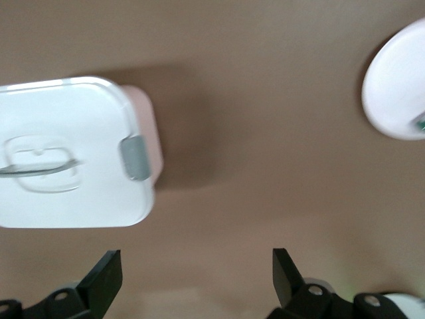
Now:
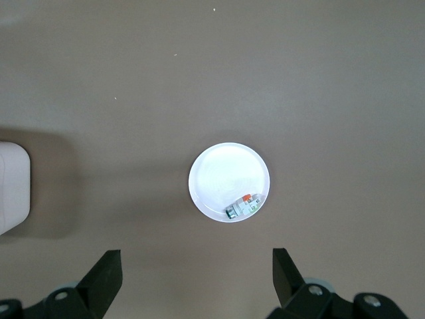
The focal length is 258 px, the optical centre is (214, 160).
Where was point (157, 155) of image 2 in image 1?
[312, 64]
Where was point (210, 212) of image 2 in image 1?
[389, 129]
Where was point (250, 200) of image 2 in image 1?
out of view
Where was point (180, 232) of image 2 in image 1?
[346, 159]
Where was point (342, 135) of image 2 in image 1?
out of view
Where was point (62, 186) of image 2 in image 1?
[194, 127]
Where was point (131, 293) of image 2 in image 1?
[288, 234]
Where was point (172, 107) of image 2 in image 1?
out of view
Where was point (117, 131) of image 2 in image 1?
[254, 41]
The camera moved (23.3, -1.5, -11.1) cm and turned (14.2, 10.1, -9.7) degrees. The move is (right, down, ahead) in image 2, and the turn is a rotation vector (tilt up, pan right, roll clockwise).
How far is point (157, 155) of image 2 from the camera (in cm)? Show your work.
Match in image 1: (312, 64)
Lens distortion: small
Without the rotation = (312, 64) rotated by (-14.2, -10.1, 9.7) degrees = (267, 147)
Disparity in x = 267 - 157 = 110 px
Pixels from centre = 267 - 214 = 53 px
Depth = (focal length × move right - pixels from centre × move ahead) / disparity = (258 × 23.3 - 53 × (-11.1)) / 110 = (6011.4 - (-588.3)) / 110 = 6599.7 / 110 = 60.0 cm
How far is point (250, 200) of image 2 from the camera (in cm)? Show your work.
Match in image 1: out of view, so can't triangulate
Estimated depth ≈ 57.6 cm
